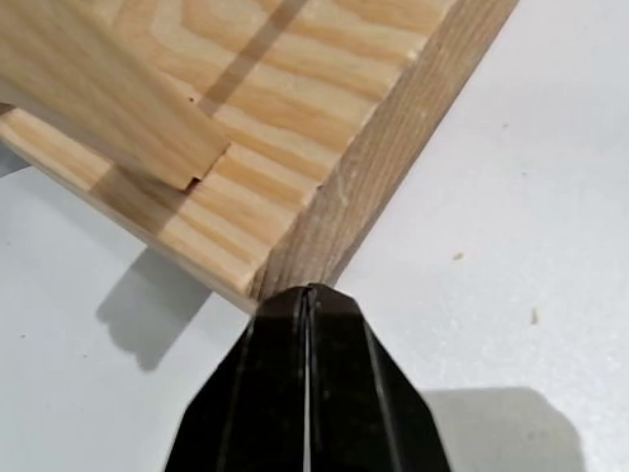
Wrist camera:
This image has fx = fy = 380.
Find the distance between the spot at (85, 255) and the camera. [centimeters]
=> About 16.1 cm from the camera.
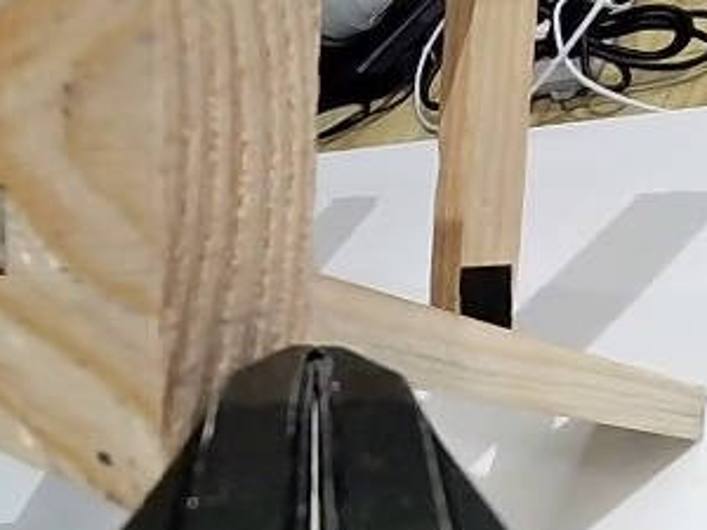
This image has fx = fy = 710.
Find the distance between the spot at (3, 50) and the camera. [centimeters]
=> About 11.8 cm from the camera.
